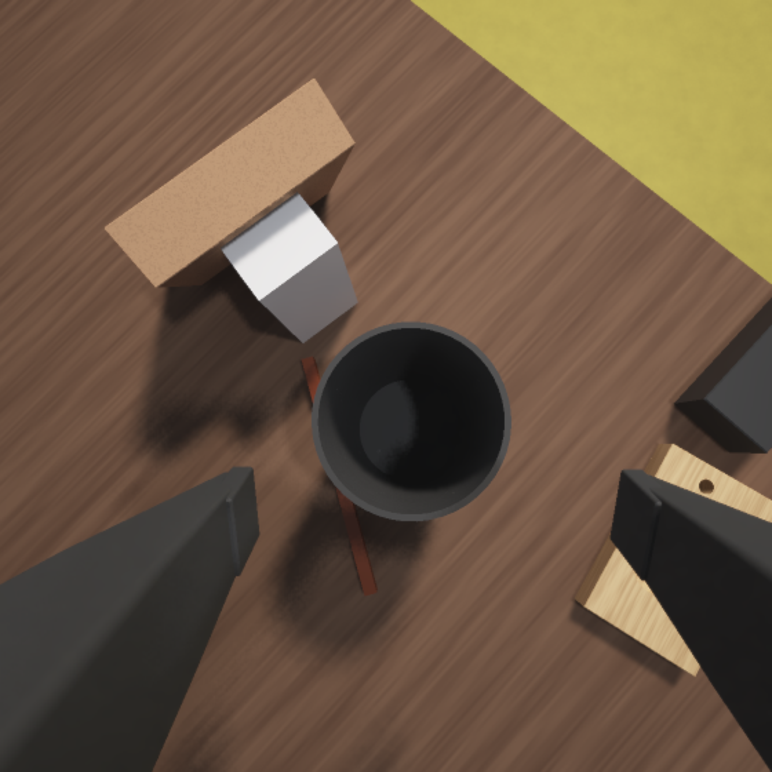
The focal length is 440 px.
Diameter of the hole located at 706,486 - 0.4in
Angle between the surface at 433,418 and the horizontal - 0°
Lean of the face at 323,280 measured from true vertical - 0°
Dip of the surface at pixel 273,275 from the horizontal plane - 0°
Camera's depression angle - 82°
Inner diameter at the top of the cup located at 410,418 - 3.0in
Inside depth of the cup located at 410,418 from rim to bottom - 4.8in
